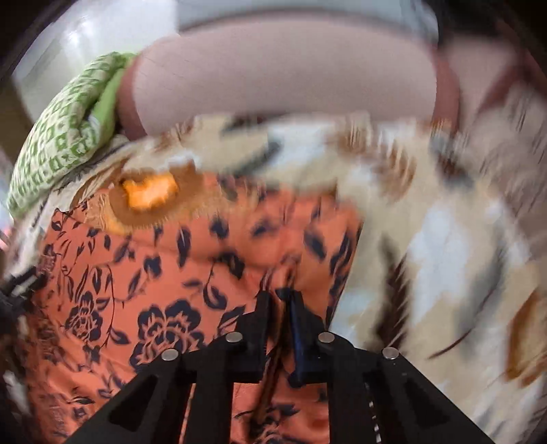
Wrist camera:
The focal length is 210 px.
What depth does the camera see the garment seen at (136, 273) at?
approx. 6.8 inches
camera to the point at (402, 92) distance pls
approx. 10.4 inches
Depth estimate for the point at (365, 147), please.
approx. 9.7 inches
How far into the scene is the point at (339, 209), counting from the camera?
approx. 7.4 inches
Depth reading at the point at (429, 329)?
approx. 5.2 inches
